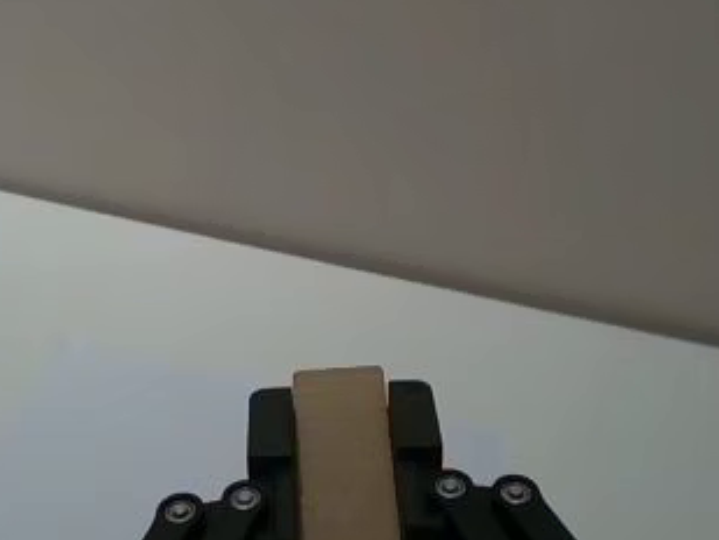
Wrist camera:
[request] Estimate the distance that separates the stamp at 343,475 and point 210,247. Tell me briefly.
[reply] I'd say 35.1 cm.
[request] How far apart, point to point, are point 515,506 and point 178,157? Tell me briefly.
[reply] approx 36.9 cm
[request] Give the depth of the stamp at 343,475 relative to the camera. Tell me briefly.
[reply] The camera is 15.8 cm from the stamp at 343,475.
